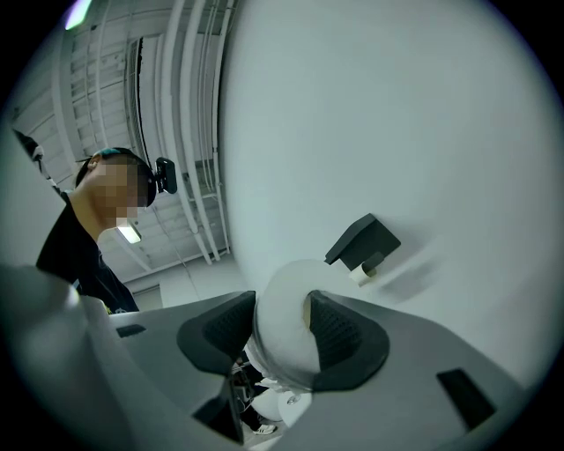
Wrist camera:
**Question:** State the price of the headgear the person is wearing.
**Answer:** Can't tell from the photo.

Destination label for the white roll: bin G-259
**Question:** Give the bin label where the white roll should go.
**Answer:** G-259

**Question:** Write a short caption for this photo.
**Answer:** Gripper holding a white roll near a wall

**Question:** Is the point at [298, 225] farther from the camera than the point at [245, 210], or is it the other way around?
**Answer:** point at [245, 210]

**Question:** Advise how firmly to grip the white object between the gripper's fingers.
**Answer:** Gently, to avoid crushing it.

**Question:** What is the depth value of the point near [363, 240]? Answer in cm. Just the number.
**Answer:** 30.4

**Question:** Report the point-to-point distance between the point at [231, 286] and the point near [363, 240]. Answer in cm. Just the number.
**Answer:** 251.9

